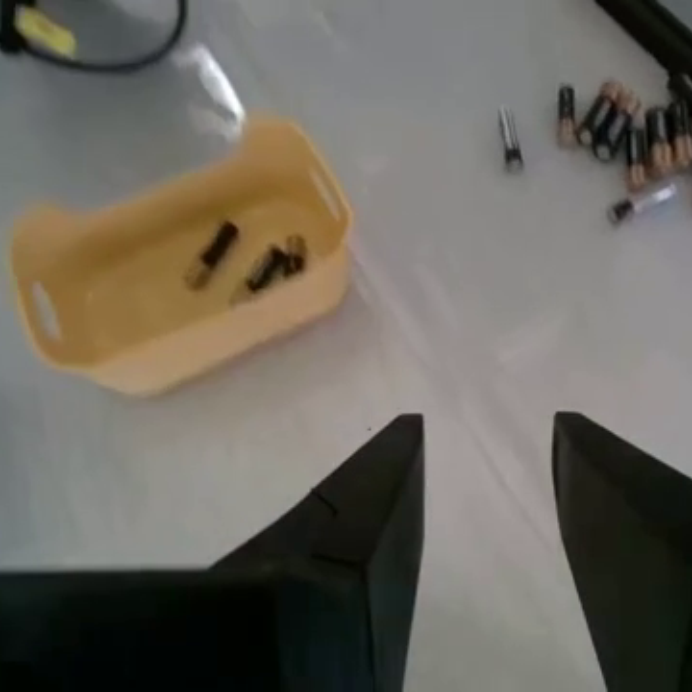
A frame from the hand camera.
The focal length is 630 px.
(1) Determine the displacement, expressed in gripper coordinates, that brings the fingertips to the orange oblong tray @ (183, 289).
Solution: Shift 15 centimeters left, 4 centimeters down and 24 centimeters forward.
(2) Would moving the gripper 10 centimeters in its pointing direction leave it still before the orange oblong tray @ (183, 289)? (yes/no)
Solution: yes
